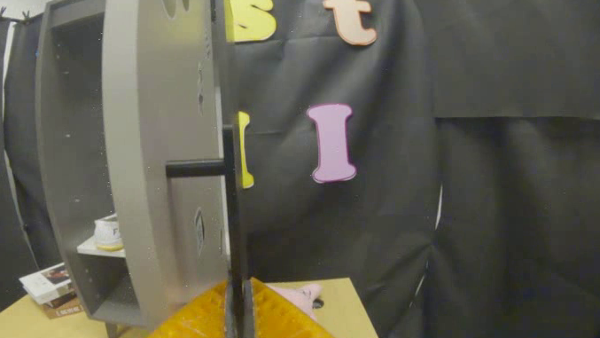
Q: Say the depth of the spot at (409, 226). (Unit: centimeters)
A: 104.1 centimetres.
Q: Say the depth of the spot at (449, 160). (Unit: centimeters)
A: 96.7 centimetres.
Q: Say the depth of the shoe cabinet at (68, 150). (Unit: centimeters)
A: 46.3 centimetres.
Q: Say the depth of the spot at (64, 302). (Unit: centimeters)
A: 54.5 centimetres.
